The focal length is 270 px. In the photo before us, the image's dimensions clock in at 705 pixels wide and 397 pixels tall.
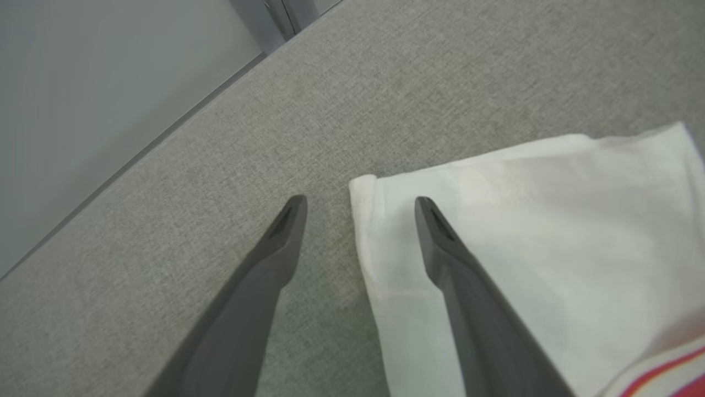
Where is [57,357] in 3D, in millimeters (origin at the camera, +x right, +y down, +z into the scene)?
(-140, 80, 118)

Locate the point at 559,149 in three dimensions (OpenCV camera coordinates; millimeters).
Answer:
(82, -16, 105)

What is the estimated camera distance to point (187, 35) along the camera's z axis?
367mm

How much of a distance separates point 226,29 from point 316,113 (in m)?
0.37

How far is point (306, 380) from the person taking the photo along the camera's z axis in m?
0.10

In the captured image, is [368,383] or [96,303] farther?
[96,303]

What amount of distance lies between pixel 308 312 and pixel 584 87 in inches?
6.17

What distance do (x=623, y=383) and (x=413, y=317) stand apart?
7.4 centimetres

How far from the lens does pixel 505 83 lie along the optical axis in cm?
12.4

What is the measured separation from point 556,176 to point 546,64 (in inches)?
2.34

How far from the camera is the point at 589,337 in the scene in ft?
0.29

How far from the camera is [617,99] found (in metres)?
0.12

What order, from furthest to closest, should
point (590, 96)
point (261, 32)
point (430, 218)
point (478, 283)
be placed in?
1. point (261, 32)
2. point (590, 96)
3. point (430, 218)
4. point (478, 283)

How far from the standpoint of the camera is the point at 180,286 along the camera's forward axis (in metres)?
0.12

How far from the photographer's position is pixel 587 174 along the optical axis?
9.7 centimetres

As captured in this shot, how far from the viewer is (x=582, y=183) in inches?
3.87

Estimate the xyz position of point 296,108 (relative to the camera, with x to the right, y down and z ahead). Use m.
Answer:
(-0.028, -0.041, 0.136)

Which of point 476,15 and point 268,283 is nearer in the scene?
point 268,283

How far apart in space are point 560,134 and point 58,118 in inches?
20.95

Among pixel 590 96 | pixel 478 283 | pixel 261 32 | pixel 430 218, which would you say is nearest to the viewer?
pixel 478 283

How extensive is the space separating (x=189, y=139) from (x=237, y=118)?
1.13 inches

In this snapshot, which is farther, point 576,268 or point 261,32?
point 261,32

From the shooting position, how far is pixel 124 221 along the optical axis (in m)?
0.13
